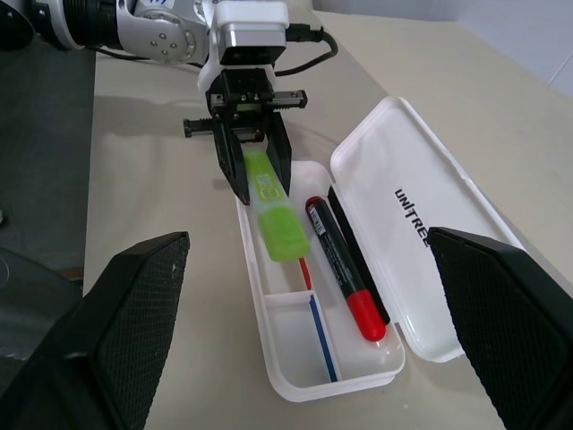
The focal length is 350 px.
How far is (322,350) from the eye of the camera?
23.7 cm

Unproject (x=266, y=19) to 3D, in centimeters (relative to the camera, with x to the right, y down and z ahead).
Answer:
(-1.0, -12.1, 21.7)

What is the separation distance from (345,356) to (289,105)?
0.191 meters

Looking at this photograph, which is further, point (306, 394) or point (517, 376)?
point (306, 394)

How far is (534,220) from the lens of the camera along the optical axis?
36.4 centimetres

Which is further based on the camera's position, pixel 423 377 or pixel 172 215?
pixel 172 215

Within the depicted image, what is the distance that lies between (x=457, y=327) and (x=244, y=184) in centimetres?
19.5

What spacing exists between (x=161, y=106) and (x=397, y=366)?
340mm

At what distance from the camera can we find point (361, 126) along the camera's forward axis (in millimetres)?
318

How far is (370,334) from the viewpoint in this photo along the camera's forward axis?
0.239m

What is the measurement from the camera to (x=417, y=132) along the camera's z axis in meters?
0.274

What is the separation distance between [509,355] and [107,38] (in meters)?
0.351

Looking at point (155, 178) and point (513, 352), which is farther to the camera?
point (155, 178)

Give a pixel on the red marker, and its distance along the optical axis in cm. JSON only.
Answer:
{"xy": [345, 269], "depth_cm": 26.6}

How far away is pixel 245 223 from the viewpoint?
0.949ft

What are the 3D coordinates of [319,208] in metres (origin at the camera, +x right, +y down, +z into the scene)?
(0.031, -0.005, 0.301)

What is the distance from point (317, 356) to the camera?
235 millimetres

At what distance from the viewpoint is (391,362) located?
23.2 cm
